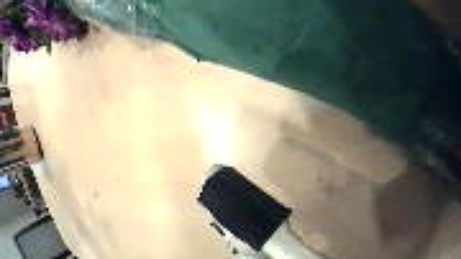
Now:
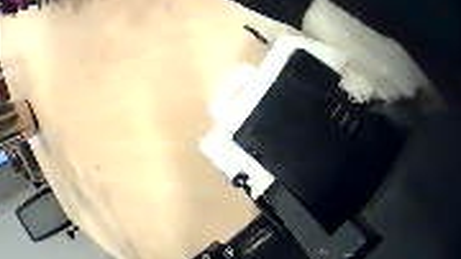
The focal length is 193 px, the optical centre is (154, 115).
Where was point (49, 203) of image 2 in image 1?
[49, 232]
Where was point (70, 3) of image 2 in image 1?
[75, 48]
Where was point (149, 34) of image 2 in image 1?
[148, 84]
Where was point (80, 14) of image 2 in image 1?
[84, 58]
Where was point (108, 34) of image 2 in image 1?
[111, 80]
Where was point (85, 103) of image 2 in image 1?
[89, 140]
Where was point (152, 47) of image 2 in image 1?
[150, 96]
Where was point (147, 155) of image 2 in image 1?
[145, 194]
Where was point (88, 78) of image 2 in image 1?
[92, 117]
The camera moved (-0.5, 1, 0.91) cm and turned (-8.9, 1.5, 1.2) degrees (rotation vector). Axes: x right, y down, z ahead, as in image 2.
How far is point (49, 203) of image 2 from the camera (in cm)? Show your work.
Same point in image 1: (49, 232)
Lens distortion: too large to triangulate
Depth by eye ~ 176.1 cm
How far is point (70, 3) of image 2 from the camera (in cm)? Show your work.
Same point in image 1: (75, 48)
Lens distortion: too large to triangulate
Depth by eye ~ 16.4 cm
